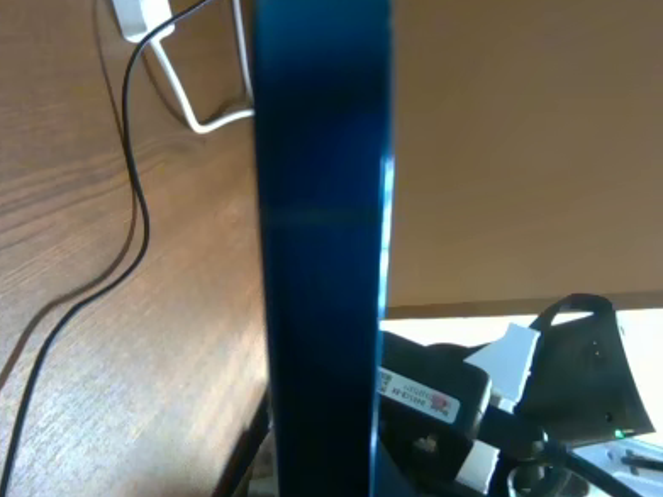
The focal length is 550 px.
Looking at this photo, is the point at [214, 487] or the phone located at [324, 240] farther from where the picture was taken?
point at [214, 487]

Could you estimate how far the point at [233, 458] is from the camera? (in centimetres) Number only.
57.7

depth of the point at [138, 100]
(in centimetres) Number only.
47.4

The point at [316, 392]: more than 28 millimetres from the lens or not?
Yes.

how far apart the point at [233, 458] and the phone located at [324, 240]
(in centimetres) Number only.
58.3

